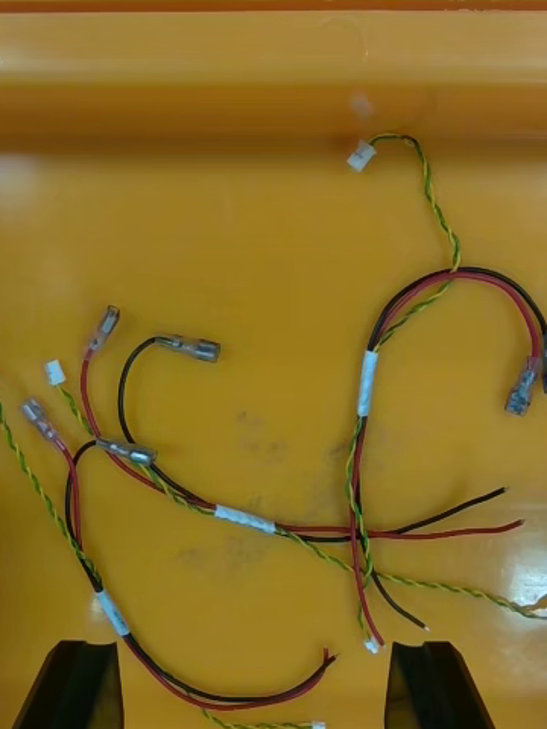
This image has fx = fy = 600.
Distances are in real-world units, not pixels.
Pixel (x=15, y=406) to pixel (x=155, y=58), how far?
Approx. 0.139 m

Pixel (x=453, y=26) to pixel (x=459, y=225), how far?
Approx. 0.081 m

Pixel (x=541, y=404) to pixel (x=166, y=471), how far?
Approx. 0.140 m

